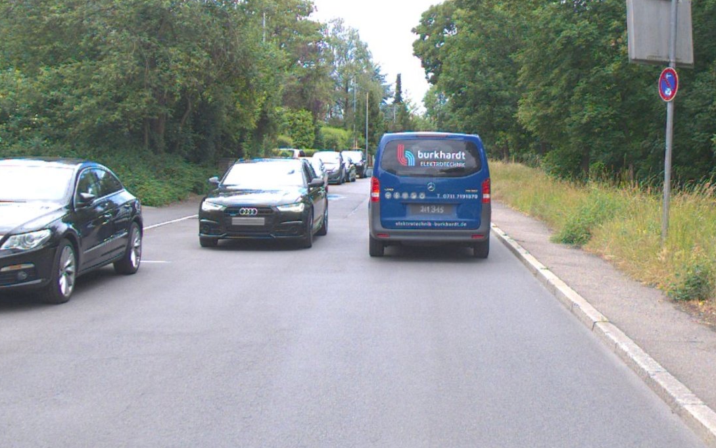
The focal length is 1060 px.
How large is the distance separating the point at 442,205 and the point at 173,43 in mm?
19716

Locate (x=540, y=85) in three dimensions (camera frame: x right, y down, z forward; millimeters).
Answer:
(6809, -4934, 39200)

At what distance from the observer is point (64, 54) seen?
31600mm

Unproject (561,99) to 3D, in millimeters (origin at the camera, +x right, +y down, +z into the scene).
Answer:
(7410, -4320, 38142)

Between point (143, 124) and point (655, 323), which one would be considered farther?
point (143, 124)

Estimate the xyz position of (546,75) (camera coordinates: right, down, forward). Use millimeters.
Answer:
(7083, -5314, 39242)

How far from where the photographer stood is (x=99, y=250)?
39.4 feet

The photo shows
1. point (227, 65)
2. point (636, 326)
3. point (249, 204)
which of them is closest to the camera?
point (636, 326)

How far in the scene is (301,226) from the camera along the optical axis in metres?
17.6

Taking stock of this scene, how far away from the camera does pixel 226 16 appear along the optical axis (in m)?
33.7

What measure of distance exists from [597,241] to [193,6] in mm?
17634

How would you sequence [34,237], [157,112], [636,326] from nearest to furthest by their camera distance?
[636,326], [34,237], [157,112]

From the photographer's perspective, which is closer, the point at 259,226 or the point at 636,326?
the point at 636,326

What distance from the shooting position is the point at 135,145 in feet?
107

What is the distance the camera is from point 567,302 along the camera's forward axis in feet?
37.1

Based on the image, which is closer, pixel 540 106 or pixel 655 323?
pixel 655 323

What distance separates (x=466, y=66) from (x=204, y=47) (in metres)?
24.2

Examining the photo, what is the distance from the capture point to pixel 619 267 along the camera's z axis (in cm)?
1446

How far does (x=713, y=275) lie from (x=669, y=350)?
2727 mm

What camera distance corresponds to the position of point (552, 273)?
13.5m

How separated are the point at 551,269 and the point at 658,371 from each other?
22.0 ft

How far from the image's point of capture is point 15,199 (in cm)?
1285

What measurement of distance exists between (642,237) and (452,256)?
3409 millimetres
